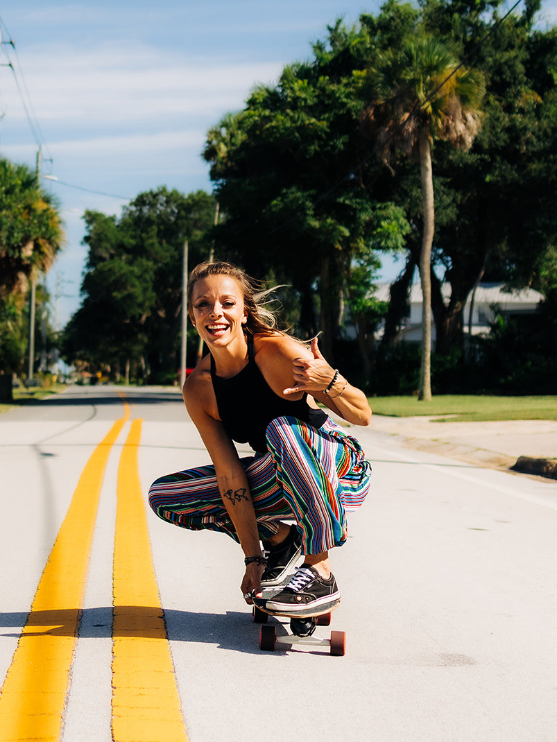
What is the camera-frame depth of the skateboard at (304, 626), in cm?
404.3
